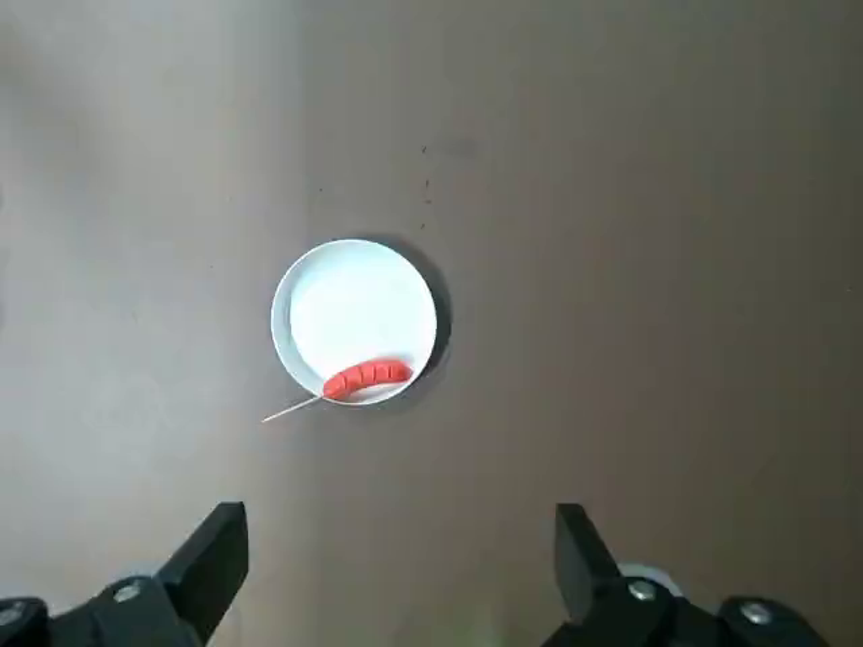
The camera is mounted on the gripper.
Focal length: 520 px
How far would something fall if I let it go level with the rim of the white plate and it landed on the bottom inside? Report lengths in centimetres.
1.3
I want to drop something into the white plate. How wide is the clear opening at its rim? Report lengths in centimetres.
17.4
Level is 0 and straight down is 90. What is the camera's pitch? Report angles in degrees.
83
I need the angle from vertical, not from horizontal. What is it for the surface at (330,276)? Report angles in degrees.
85
